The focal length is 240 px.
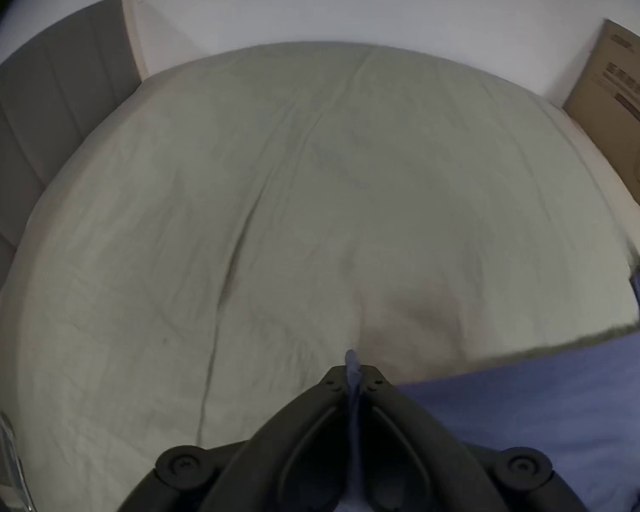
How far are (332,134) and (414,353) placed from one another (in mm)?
212

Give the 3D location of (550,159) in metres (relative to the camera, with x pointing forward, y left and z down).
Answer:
(0.232, -0.347, -0.158)

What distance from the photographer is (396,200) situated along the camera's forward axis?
180 mm

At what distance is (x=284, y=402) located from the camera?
11.5 cm

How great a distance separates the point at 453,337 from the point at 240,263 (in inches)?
5.73

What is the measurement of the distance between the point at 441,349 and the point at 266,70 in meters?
0.487

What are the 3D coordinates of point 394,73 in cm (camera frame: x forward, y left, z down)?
(33.9, -12.0, -33.1)

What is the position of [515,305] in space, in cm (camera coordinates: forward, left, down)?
(13.2, -14.0, 3.5)

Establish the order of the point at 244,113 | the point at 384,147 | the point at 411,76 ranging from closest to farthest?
the point at 384,147 < the point at 244,113 < the point at 411,76

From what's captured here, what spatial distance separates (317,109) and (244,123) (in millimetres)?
86

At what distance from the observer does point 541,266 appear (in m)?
0.146

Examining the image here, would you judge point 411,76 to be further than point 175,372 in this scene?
Yes

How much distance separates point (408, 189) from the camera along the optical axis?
7.28 inches

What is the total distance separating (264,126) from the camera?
240 mm

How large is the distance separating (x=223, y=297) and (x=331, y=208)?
98 millimetres

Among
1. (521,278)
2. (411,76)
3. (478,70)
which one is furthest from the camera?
(478,70)

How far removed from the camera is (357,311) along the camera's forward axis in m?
0.139

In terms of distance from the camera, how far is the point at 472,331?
0.416 feet

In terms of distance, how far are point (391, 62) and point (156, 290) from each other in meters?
0.549

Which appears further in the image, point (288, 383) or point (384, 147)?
point (384, 147)

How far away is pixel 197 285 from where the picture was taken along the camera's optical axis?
0.496 ft

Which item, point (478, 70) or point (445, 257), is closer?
point (445, 257)

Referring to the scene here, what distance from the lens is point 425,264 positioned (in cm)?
15.1
